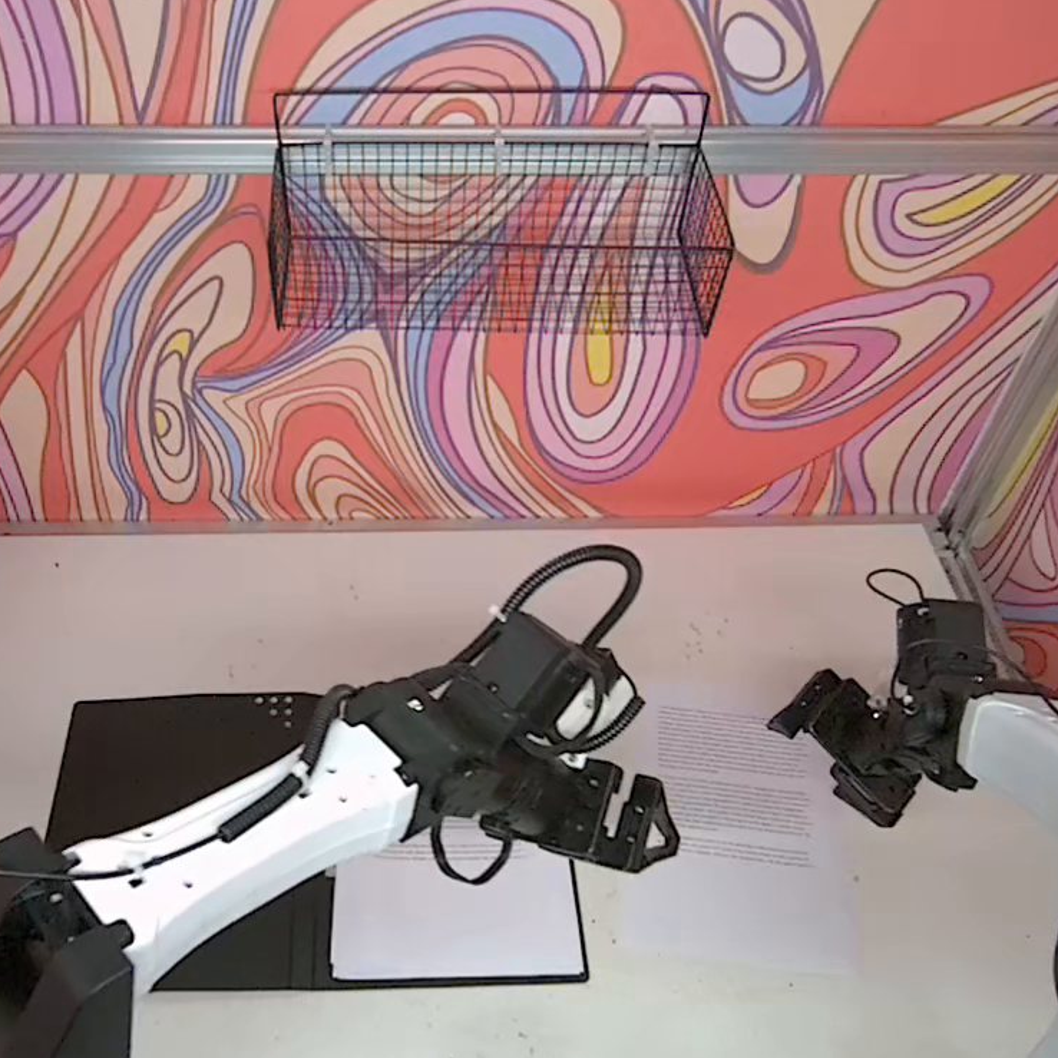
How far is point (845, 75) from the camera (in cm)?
90.3
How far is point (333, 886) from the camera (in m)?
0.94
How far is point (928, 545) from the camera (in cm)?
123.9
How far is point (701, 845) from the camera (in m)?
0.98
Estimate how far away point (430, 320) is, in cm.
109.4
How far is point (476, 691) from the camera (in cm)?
63.9
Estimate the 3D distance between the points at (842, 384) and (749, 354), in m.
0.12
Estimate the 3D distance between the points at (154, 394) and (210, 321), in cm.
11.5
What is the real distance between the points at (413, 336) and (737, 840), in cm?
60.0
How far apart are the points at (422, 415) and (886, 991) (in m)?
0.73
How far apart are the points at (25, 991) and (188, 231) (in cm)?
75.4
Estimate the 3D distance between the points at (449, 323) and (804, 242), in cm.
35.7
